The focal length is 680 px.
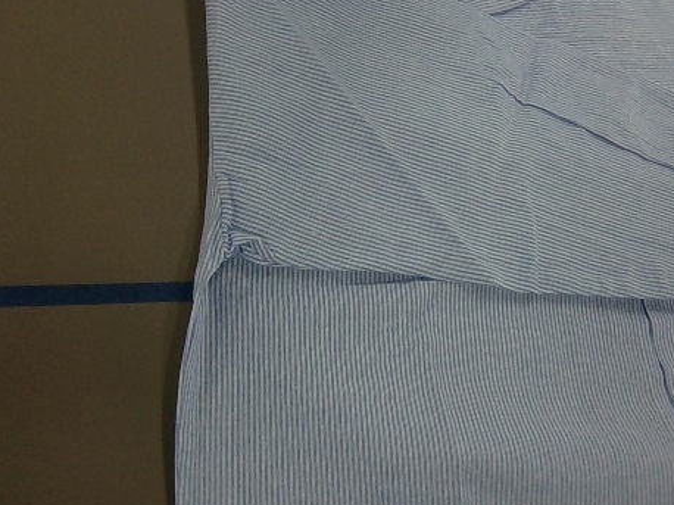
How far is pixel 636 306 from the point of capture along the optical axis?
0.39 metres

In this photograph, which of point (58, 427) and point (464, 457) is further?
point (464, 457)

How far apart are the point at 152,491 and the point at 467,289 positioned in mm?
182

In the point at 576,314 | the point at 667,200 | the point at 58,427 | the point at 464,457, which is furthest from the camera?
the point at 667,200

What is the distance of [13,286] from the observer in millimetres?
331

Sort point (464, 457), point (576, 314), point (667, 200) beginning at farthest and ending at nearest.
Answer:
point (667, 200), point (576, 314), point (464, 457)

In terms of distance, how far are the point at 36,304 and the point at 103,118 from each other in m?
0.10

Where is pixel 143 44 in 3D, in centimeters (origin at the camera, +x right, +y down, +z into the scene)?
(-10.8, -11.6, 38.7)

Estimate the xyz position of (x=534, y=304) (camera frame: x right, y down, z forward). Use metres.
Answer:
(0.110, 0.029, 0.374)

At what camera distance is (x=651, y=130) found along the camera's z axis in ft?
1.41

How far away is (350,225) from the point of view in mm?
369

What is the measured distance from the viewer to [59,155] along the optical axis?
0.36 metres

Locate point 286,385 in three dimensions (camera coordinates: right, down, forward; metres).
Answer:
(-0.024, 0.063, 0.334)

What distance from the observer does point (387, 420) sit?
0.34m

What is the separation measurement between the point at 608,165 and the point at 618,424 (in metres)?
0.16

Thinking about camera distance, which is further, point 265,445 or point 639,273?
point 639,273

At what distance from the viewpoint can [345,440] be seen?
330 mm

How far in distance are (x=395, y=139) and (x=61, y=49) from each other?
188mm

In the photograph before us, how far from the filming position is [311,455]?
12.78 inches

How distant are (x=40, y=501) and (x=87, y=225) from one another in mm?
126

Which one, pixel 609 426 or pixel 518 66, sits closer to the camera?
pixel 609 426

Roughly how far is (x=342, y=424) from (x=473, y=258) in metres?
0.12

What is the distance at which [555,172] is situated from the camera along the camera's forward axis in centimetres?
40.4
